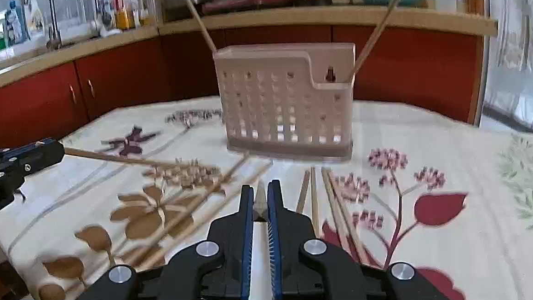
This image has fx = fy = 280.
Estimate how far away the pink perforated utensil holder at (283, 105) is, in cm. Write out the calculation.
Physical span: about 17.6 cm
Edge pixels: (221, 101), (352, 101)
Span in pixels = 352 - 221 = 131 px
Depth = focal length * physical span / span in pixels = 280 * 17.6 / 131 = 37.6 cm
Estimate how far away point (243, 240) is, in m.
0.082
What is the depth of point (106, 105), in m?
0.917
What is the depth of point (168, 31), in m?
1.011
